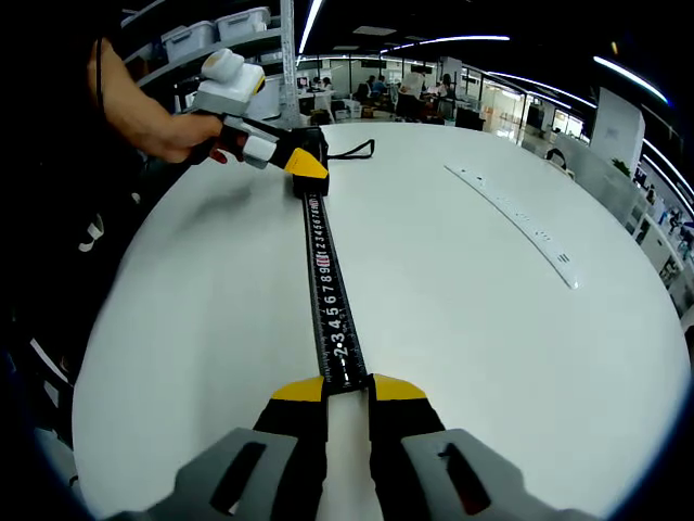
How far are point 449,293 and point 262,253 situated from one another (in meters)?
0.170

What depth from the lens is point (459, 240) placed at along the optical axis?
215 mm

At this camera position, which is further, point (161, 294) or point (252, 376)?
point (161, 294)

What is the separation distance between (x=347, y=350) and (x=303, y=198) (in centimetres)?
20.1

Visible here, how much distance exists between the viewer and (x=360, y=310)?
0.162 metres

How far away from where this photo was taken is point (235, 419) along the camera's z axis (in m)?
0.105

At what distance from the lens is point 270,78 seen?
34.87 inches

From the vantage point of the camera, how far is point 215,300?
0.553ft

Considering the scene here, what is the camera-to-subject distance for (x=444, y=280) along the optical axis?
17.9cm

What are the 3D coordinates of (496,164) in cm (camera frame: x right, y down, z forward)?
(33.2, -23.8, 41.0)

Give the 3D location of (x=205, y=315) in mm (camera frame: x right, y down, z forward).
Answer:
(-119, 39, 158)

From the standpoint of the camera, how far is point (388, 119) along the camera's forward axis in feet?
12.864

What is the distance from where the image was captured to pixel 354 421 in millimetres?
108

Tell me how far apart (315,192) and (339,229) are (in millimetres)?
72

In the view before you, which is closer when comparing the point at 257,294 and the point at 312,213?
the point at 257,294

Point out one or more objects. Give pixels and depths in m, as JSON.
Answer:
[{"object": "blade", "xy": [325, 271], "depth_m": 0.176}]

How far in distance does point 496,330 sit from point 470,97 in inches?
232.99
